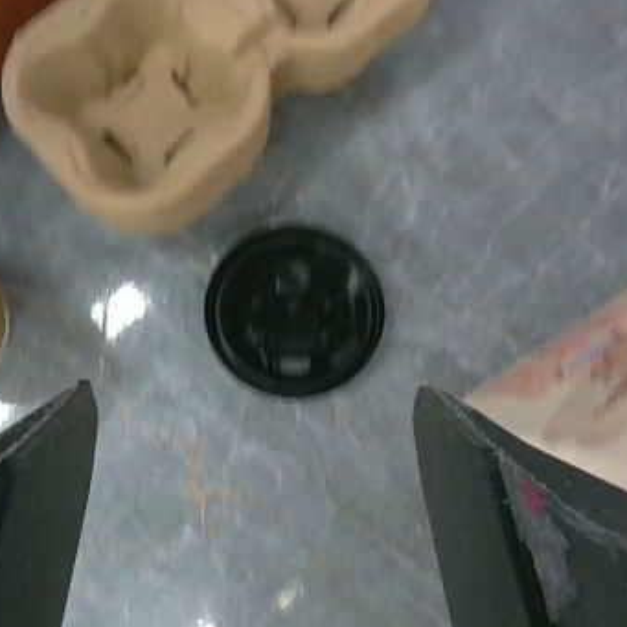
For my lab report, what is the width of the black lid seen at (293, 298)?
The span of the black lid seen at (293, 298) from edge to edge is 88 mm.
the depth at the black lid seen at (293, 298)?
The distance between the lens and the black lid seen at (293, 298) is 380 mm.
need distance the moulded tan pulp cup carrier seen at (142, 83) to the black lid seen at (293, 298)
The moulded tan pulp cup carrier seen at (142, 83) and the black lid seen at (293, 298) are 134 mm apart.
